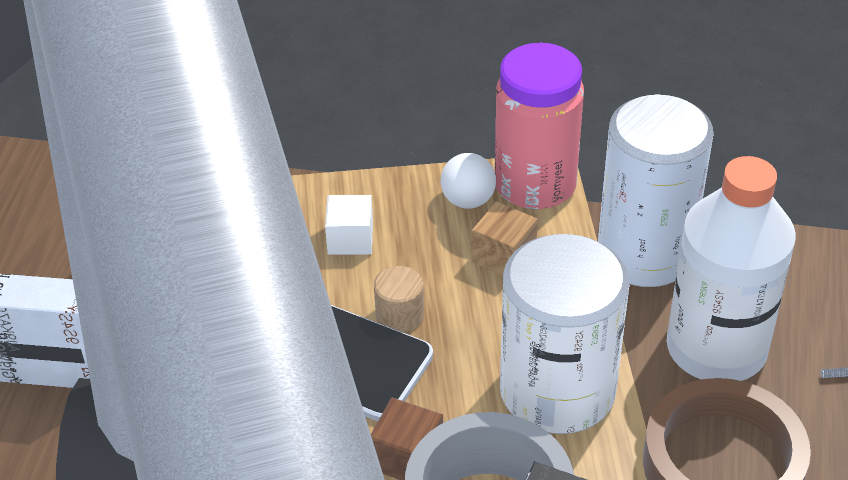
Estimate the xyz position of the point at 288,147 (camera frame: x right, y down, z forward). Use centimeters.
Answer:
(-22.5, -15.3, 238.2)

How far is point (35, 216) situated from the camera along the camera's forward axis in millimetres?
1042

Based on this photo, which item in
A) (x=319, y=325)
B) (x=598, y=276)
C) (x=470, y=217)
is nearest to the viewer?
(x=319, y=325)

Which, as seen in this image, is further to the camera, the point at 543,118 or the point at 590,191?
the point at 590,191

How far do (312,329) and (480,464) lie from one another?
1.530 feet

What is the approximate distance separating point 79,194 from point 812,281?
647mm

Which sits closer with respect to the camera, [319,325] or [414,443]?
[319,325]

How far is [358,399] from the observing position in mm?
432

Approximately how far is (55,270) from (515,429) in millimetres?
363

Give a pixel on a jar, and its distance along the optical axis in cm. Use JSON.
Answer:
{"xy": [538, 125], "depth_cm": 97.2}

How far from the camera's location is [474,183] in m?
1.011

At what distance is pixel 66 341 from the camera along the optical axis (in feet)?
2.938

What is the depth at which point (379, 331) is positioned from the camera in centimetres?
94.8

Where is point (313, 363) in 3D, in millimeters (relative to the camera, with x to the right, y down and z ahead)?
(-32, 36, 413)

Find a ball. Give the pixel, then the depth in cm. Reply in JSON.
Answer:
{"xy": [468, 180], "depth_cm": 101.0}

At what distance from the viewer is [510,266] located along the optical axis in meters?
0.848

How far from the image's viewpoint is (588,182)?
7.578ft

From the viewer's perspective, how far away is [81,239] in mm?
643

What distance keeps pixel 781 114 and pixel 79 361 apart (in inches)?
68.53
